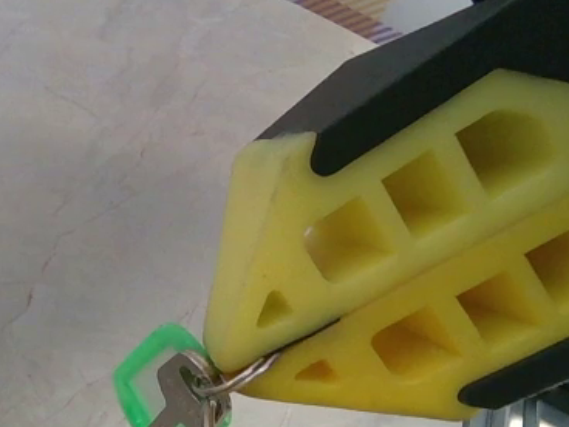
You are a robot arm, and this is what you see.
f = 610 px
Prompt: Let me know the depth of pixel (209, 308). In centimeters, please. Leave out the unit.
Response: 10.2

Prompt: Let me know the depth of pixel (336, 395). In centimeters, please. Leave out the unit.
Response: 9.2

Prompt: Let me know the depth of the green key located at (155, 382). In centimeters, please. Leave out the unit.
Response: 10.2

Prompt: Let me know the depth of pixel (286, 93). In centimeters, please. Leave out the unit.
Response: 51.4

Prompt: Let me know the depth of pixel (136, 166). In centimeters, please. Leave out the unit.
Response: 39.1

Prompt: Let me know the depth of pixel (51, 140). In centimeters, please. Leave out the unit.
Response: 37.9

